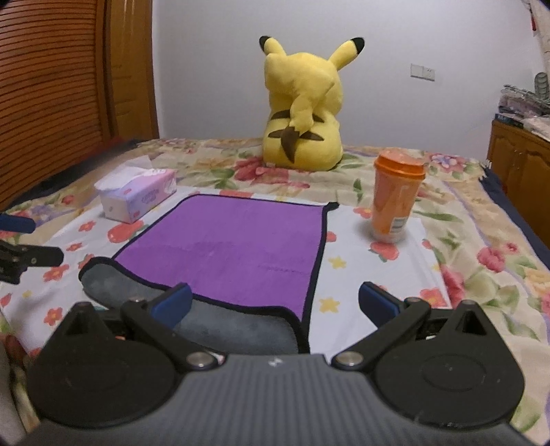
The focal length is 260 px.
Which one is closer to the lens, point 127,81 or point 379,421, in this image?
Point 379,421
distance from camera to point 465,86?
Approximately 113.4 centimeters
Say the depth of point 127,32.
Approximately 116.8 centimeters
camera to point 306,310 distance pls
Approximately 26.5 centimeters
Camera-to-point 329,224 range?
Approximately 43.0 centimeters
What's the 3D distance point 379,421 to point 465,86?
Approximately 189.6 centimeters
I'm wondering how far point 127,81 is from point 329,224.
Approximately 180.4 centimeters
